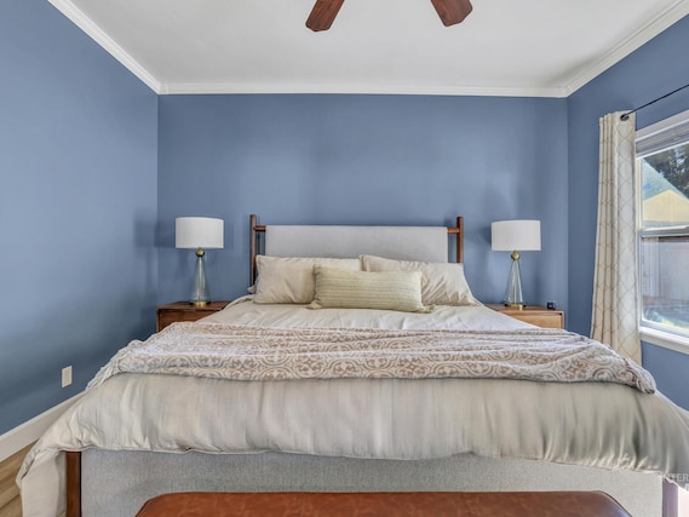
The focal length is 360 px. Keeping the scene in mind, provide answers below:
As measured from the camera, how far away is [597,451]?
106 centimetres

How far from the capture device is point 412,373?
1.16m

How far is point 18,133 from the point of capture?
6.75 ft

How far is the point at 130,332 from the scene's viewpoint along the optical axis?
3.11 metres

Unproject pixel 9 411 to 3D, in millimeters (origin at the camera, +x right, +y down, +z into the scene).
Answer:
(-1812, 828, 2035)

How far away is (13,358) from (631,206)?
4.04 m

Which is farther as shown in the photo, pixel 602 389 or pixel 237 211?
pixel 237 211

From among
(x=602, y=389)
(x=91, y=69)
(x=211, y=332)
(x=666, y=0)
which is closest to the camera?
(x=602, y=389)

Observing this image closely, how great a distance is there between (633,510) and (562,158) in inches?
118

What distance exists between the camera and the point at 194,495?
0.96 metres

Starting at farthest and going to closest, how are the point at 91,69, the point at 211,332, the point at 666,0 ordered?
the point at 91,69 > the point at 666,0 > the point at 211,332

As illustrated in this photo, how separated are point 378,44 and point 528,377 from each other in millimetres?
2528

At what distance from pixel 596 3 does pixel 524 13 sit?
0.41 meters

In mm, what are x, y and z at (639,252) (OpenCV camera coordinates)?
(2203, -44, 2592)

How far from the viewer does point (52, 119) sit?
2.28 metres

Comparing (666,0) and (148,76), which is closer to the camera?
(666,0)

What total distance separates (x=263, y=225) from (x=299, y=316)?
4.60 feet

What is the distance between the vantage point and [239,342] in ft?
5.01

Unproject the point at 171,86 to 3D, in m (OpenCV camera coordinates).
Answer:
(-1.60, -1.59, 3.41)

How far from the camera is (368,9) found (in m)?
2.29

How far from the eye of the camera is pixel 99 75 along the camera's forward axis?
8.80ft

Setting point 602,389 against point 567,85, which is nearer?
point 602,389

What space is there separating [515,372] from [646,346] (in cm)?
213
